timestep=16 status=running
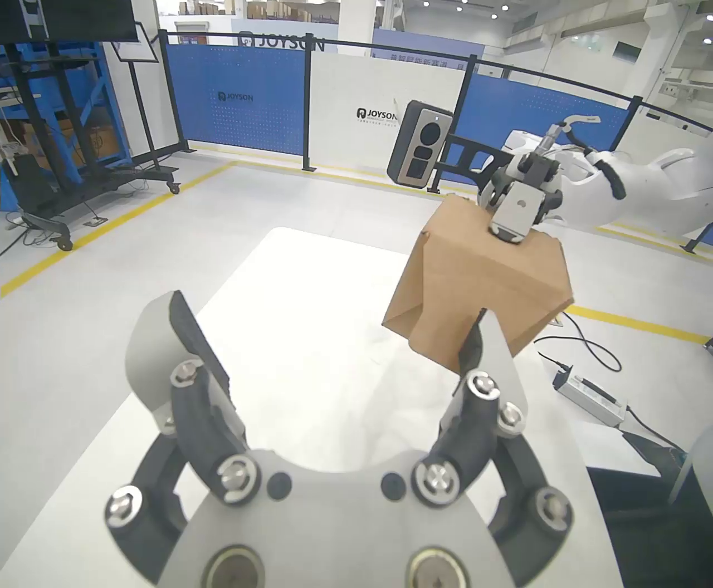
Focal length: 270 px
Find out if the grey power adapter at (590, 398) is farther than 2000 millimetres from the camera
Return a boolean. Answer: false
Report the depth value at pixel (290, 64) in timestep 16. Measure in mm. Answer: 2404 millimetres
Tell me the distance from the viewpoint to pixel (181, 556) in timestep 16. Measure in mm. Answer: 48 millimetres
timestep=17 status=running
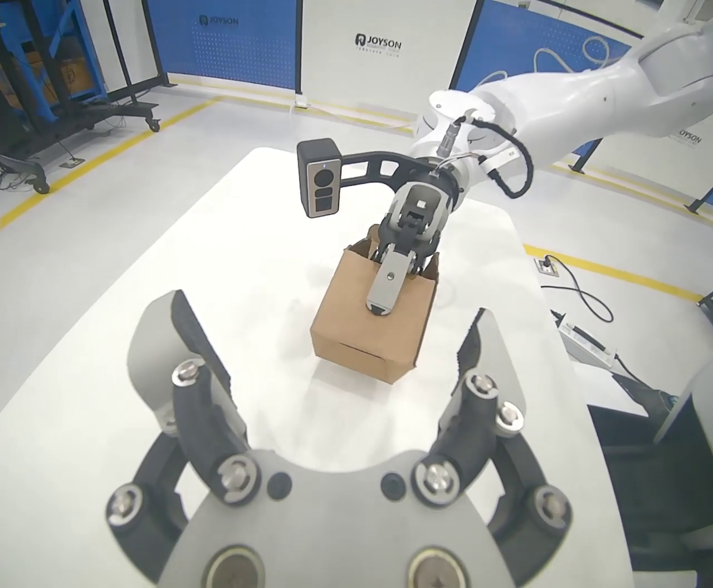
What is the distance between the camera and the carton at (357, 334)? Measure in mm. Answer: 195 millimetres
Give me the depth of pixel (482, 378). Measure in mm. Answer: 82 millimetres
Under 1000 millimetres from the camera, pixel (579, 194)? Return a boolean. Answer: false
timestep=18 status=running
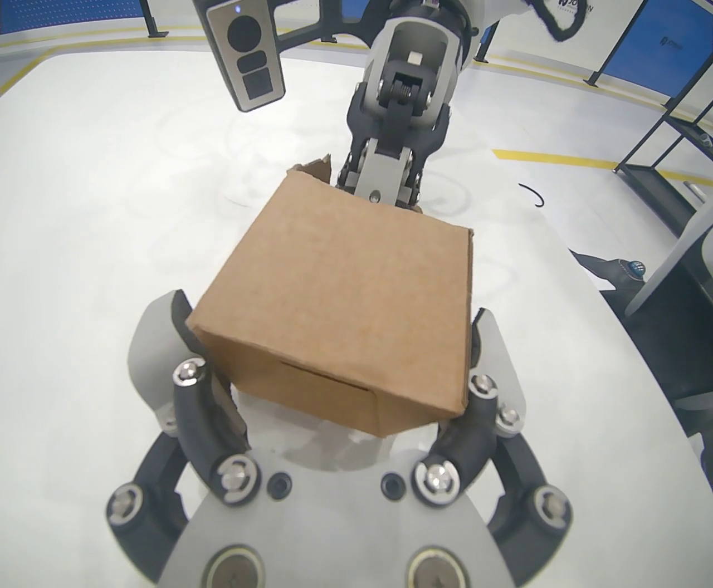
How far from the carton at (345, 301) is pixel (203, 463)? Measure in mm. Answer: 57 millimetres
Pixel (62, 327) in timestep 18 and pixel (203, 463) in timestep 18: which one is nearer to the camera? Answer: pixel (203, 463) in timestep 18
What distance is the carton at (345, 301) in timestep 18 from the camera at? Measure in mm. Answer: 83 millimetres
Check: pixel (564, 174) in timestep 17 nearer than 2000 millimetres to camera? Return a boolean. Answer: false
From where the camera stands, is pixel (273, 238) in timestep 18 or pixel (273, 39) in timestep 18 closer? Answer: pixel (273, 238) in timestep 18
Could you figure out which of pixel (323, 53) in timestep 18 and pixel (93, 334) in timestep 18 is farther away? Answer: pixel (323, 53) in timestep 18
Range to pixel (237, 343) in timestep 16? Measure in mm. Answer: 403 millimetres
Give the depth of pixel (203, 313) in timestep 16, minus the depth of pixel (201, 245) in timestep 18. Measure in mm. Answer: 251 millimetres
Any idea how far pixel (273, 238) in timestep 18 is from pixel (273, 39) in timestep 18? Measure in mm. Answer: 129 millimetres
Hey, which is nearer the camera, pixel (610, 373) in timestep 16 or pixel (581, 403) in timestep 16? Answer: pixel (581, 403) in timestep 16
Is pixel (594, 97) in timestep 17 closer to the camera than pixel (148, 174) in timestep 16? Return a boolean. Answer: true
